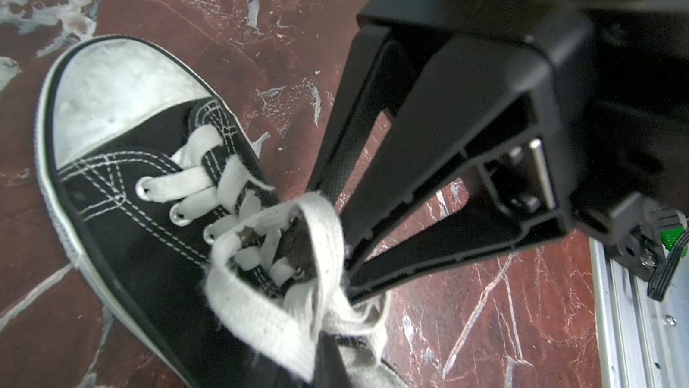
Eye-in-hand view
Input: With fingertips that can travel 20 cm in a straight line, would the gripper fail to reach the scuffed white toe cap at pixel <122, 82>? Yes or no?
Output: No
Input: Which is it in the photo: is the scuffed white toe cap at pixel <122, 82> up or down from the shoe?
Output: Up
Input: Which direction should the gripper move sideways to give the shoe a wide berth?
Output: Right
